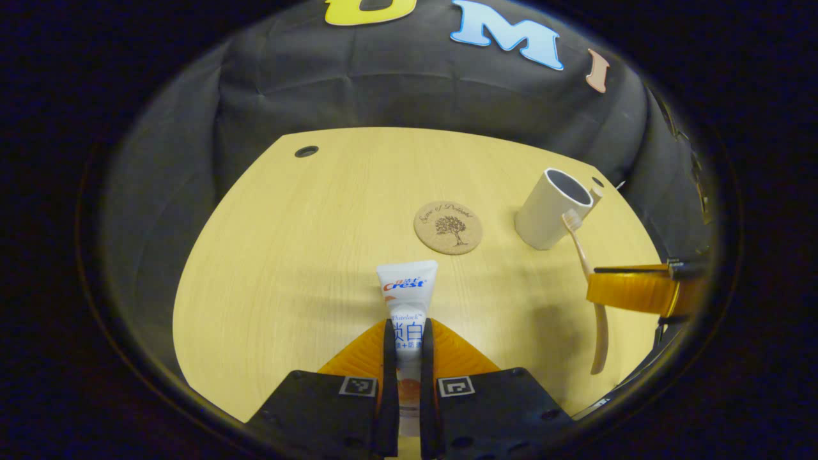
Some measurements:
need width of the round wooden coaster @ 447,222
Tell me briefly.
About 10.1 centimetres across.
